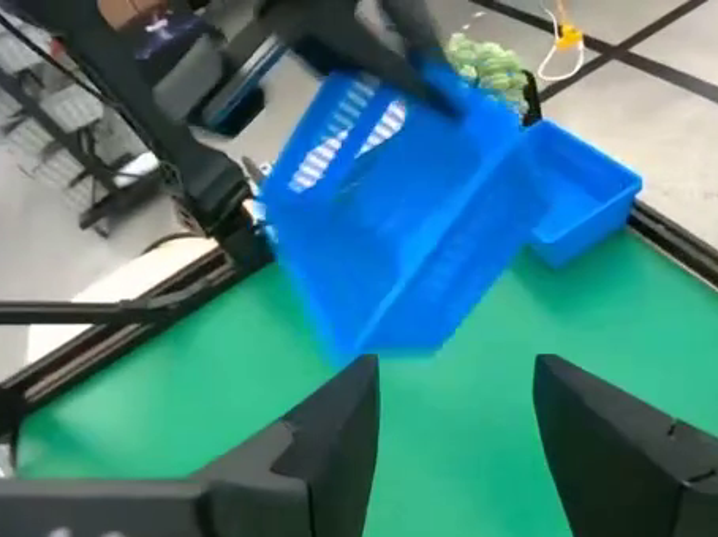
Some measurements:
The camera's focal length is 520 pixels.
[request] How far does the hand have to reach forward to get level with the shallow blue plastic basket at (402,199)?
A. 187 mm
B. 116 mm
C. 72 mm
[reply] A. 187 mm
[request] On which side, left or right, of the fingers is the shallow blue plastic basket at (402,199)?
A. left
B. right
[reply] A. left
